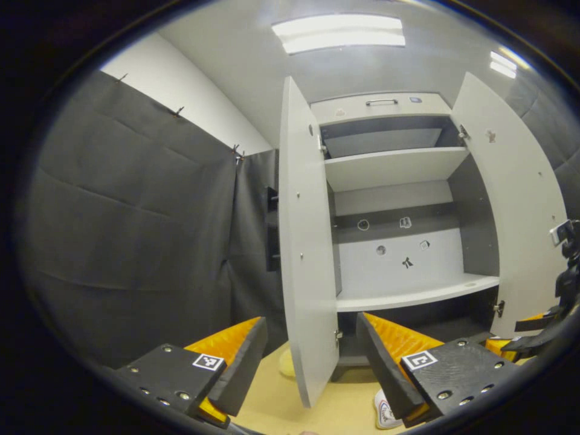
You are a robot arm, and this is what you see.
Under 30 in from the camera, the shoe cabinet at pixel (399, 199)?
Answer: yes
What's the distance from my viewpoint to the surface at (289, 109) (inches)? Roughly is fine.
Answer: 12 in
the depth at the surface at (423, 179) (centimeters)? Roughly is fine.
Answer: 58 cm
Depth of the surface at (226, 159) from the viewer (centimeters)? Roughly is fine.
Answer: 113 cm
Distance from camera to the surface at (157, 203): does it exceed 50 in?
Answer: no
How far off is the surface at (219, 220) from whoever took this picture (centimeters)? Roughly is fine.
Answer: 97 cm
